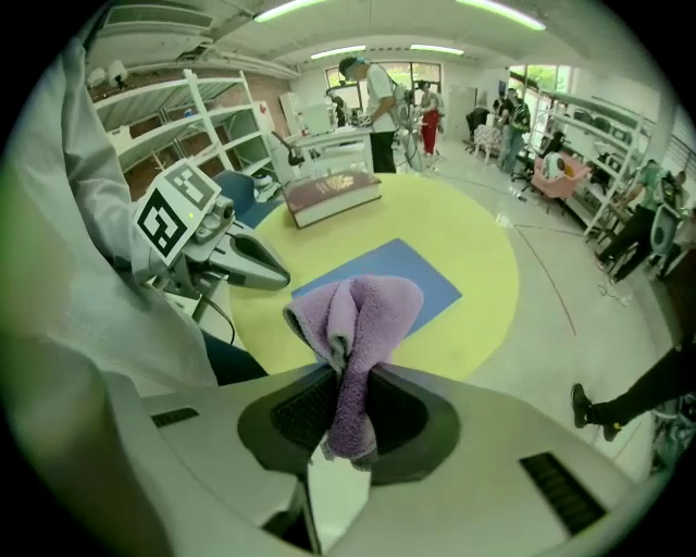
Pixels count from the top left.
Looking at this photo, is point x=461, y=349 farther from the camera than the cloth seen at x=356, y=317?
yes

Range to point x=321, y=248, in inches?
Estimated at 12.5 in.

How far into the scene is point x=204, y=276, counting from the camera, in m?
Depth: 0.161 m.

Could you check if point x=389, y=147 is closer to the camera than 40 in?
no

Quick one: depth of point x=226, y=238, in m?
Roughly 0.170 m from the viewpoint.

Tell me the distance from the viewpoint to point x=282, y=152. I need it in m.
The depth is 2.344 m.

